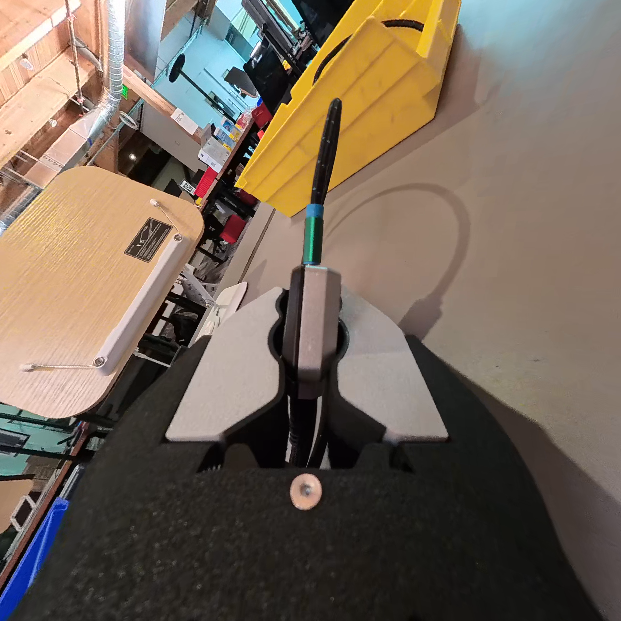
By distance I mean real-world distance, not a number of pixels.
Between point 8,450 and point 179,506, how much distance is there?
208.2 centimetres

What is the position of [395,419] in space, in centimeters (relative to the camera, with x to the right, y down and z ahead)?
(2.1, 2.8, 6.6)

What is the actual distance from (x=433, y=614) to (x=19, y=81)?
6.402 metres

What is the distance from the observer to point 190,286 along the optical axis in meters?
2.283

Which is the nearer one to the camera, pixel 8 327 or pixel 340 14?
pixel 8 327

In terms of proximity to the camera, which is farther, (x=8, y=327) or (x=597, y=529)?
(x=8, y=327)

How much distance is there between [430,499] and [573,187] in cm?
16.6

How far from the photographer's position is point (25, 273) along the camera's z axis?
0.350m

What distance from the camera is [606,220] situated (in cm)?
11.2

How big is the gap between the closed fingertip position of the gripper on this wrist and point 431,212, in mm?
126

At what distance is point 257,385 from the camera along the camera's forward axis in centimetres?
7.5

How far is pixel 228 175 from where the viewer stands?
2689 mm

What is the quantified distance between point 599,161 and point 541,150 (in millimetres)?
34

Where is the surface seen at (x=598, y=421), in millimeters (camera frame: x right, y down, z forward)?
(97, 37, 88)

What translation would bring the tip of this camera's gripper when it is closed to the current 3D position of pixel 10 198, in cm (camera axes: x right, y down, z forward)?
(-471.0, -175.5, 394.9)

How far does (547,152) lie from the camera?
0.487 feet

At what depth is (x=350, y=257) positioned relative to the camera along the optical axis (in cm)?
25.3

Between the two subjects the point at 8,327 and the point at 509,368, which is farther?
the point at 8,327

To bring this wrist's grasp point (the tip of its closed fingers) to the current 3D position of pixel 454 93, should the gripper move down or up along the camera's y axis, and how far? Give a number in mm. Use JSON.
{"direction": "up", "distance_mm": 197}

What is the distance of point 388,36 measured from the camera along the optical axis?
0.666 ft

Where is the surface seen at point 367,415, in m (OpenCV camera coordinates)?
(0.014, 0.027, 0.067)

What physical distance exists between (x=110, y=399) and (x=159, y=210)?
1.475m

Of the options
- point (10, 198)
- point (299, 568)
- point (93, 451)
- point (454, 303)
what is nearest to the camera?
point (299, 568)

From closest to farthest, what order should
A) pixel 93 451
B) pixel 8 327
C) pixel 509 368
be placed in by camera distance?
pixel 509 368, pixel 8 327, pixel 93 451

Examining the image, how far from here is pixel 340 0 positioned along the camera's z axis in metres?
1.425

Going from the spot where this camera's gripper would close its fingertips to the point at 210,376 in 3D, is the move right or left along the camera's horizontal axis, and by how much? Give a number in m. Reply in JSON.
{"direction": "left", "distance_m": 0.028}

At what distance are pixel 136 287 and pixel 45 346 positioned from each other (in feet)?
0.406
